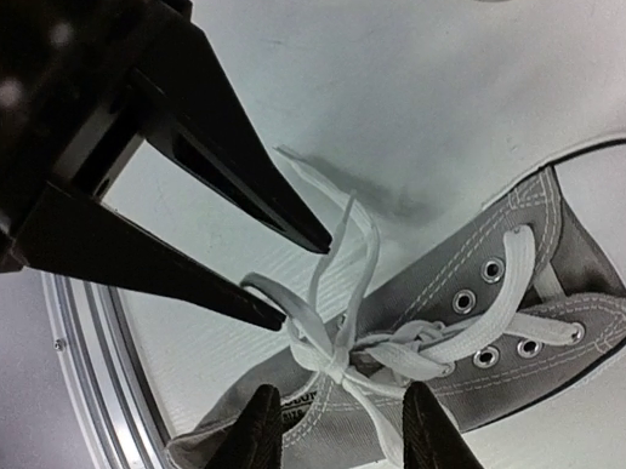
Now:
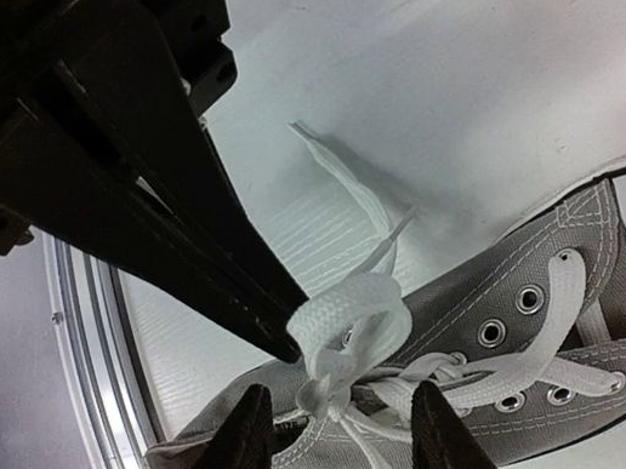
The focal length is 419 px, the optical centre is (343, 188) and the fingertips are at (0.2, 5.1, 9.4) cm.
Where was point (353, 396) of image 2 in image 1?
[352, 360]
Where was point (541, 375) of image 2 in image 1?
[508, 328]
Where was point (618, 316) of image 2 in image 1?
[569, 277]
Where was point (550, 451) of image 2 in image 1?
[530, 404]
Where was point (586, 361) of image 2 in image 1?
[546, 315]
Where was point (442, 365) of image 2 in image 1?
[424, 328]
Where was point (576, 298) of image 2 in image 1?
[529, 263]
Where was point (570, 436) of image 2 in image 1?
[546, 388]
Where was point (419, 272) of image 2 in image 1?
[399, 259]
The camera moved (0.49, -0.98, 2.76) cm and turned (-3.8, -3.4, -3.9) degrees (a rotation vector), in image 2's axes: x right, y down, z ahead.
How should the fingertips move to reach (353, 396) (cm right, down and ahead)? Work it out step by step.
Match in image 1: (352, 360)
Lens distortion: too large to triangulate
Depth by eye ~ 11.3 cm
Right of the camera ~ 0.3 cm
Down from the camera ~ 6.1 cm
From the fingertips = (right, down, depth) - fingertips = (0.3, 6.1, 11.3) - (0.2, 5.1, 9.4) = (0.1, 1.0, 1.9) cm
Between the fingers? maybe
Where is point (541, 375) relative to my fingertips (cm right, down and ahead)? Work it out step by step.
Match in image 1: (508, 328)
Lens distortion: too large to triangulate
Depth by eye ~ 10.2 cm
Right of the camera ~ 5.7 cm
Down from the camera ~ 5.3 cm
From the fingertips = (right, down, depth) - fingertips = (5.7, 5.3, 10.2) - (0.2, 5.1, 9.4) = (5.5, 0.2, 0.8) cm
Between the fingers? no
